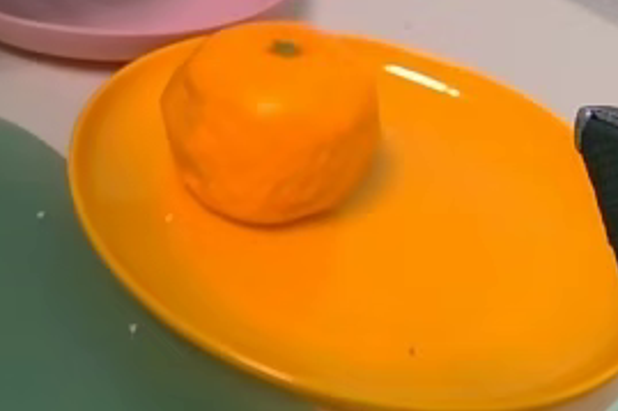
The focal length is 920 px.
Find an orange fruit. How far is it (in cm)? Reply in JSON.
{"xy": [272, 132], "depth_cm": 27.2}
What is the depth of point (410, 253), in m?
0.295
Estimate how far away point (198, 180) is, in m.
0.291
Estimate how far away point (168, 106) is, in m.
0.298
